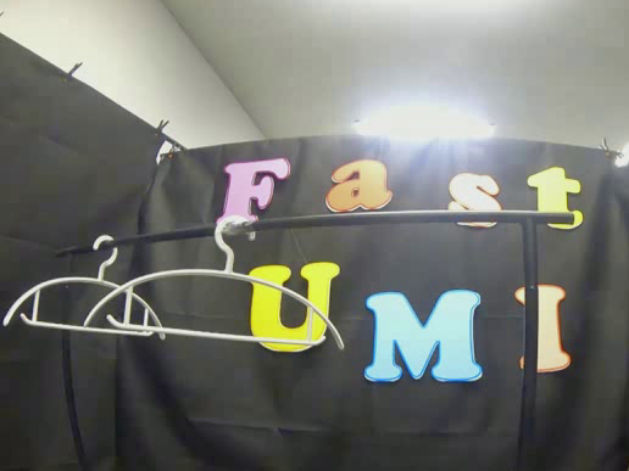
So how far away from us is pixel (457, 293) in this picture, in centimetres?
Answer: about 107.2 centimetres
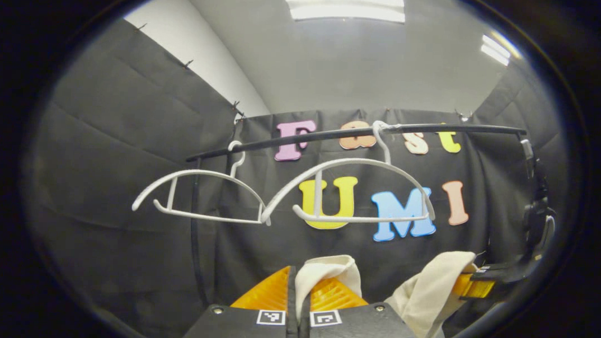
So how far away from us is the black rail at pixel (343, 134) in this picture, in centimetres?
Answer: about 33.6 centimetres
